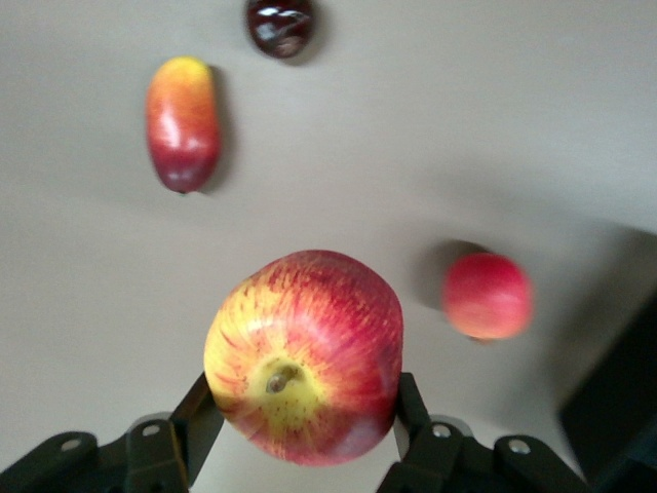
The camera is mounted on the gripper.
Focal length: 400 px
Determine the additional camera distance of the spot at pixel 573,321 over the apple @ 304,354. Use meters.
roughly 0.28 meters
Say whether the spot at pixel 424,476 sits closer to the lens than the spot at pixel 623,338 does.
yes
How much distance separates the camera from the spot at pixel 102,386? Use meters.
roughly 0.52 meters
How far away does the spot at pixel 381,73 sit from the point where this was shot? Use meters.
roughly 0.36 meters
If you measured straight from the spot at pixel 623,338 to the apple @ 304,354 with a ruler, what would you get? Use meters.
roughly 0.41 meters
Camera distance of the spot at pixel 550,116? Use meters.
roughly 0.35 meters
